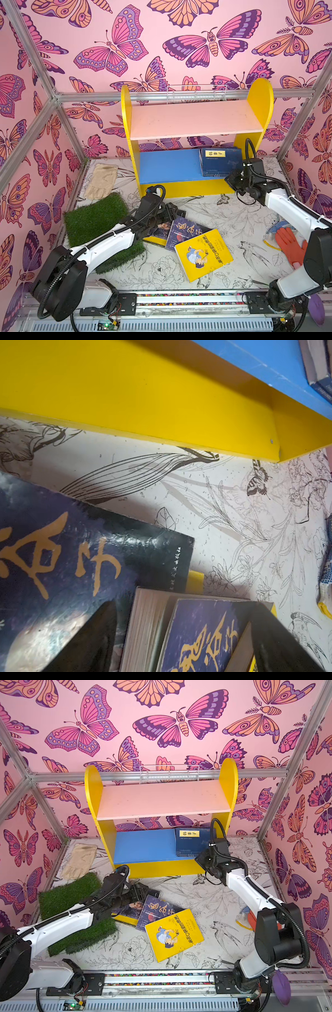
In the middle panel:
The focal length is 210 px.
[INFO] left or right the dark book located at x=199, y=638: Right
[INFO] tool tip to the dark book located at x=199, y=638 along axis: 1.5 inches
